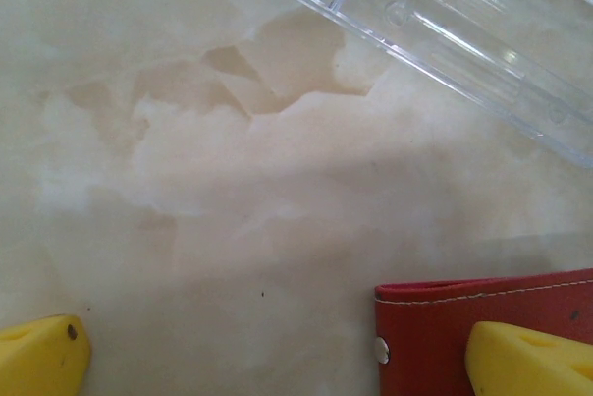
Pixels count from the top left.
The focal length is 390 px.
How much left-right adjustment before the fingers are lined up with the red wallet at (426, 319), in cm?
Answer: 3.8 centimeters right
